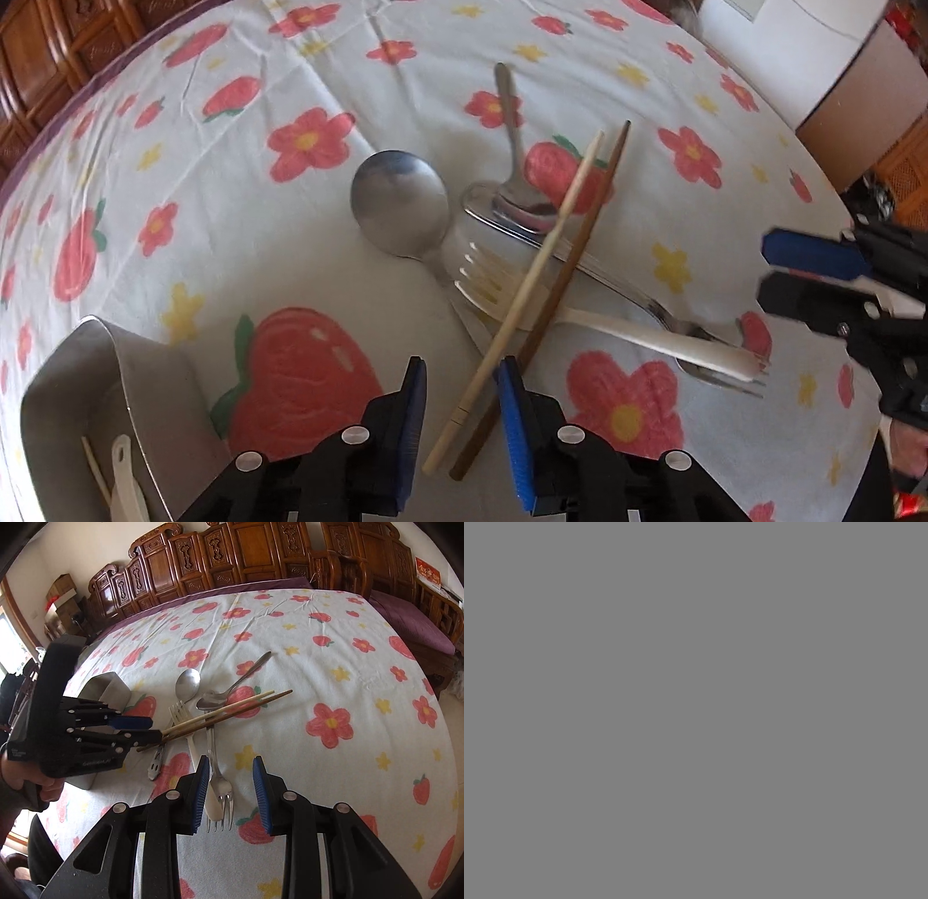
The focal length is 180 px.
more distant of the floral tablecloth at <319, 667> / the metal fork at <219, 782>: the floral tablecloth
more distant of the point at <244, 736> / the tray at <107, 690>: the tray at <107, 690>
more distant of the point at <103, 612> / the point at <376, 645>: the point at <103, 612>
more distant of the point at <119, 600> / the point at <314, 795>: the point at <119, 600>
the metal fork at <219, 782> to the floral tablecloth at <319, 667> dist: 197 mm
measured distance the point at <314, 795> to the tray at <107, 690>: 310 mm
